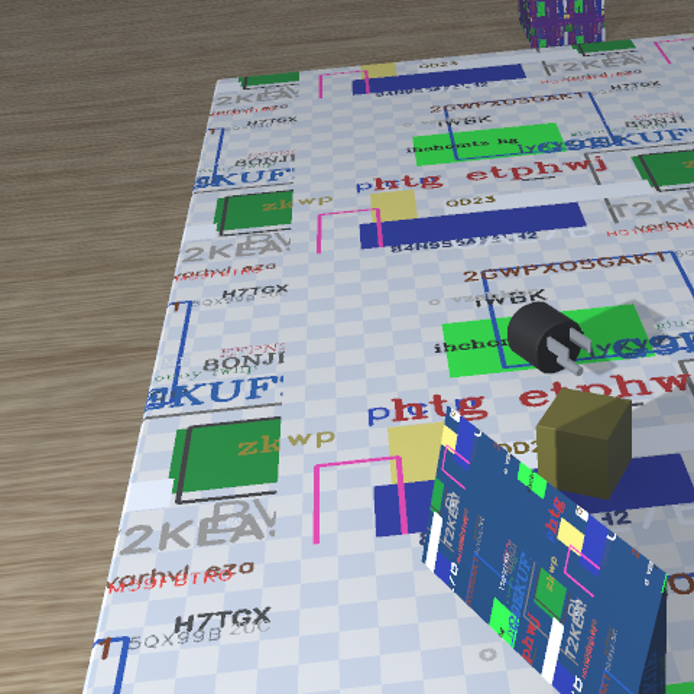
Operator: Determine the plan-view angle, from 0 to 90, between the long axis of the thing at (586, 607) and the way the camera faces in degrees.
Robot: 26
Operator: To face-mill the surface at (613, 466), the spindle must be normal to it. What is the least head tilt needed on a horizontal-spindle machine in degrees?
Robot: 0
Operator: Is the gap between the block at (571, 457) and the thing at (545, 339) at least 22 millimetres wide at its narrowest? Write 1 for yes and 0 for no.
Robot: 1
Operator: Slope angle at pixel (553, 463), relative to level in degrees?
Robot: 90
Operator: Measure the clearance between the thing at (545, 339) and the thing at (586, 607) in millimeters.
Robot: 118
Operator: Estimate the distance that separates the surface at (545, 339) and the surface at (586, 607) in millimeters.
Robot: 200
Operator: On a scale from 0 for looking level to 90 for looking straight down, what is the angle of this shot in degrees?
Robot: 30
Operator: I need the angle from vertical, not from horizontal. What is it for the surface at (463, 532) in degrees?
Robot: 15
